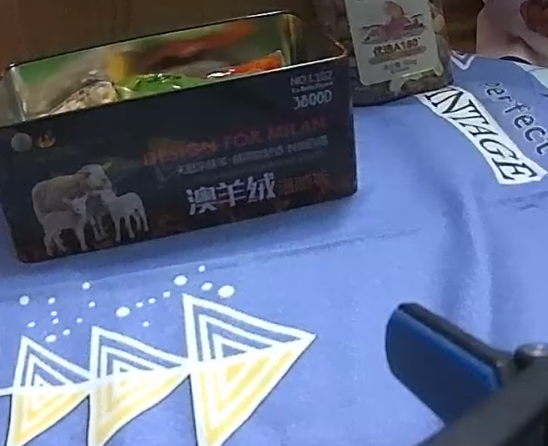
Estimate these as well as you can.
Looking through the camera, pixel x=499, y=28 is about 51.4 cm away.
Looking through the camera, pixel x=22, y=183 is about 31.0 cm away.
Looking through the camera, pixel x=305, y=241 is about 32.8 cm away.
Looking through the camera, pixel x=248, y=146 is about 33.2 cm away.
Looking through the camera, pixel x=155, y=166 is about 32.4 cm away.
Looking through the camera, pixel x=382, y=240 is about 32.3 cm away.
